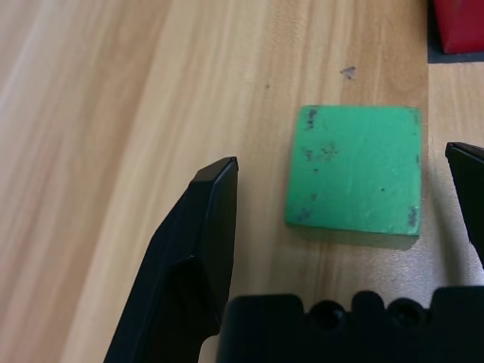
Question: Edge to edge, how wide is the green block seen at (x=355, y=181) in centimetres? Use a full sentence.
Answer: The true width of the green block seen at (x=355, y=181) is 4.0 centimeters.

